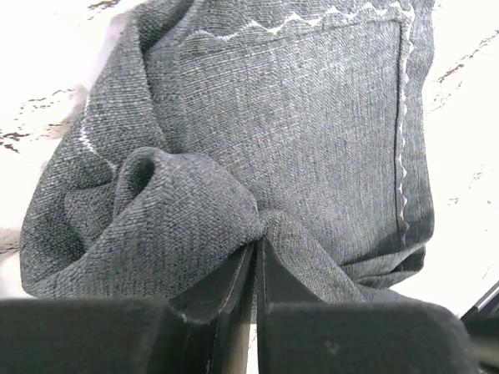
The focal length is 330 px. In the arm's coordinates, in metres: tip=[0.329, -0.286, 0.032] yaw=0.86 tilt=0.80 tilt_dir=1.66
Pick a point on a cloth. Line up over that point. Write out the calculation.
Cloth: pixel (239, 121)
Spot straight below the gripper: (237, 233)
Offset right in the image ≈ 0.003 m
Offset up in the image ≈ 0.054 m
Image right, in the arm's axes = (cos(yaw), sin(yaw)) = (cos(0.86), sin(0.86)) = (0.652, 0.758)
Image up, in the arm's axes = (-sin(yaw), cos(yaw)) = (-0.758, 0.652)
Move = offset right * image right + offset up * image up = 0.003 * (0.652, 0.758) + 0.054 * (-0.758, 0.652) = (-0.039, 0.037) m
Goal = tip + move = (0.329, -0.286) + (-0.039, 0.037) = (0.290, -0.249) m
Length of the move = sqrt((-0.039)^2 + 0.037^2) = 0.054 m
Lined up to begin with (within 0.02 m)? 0.054 >= 0.02, so no
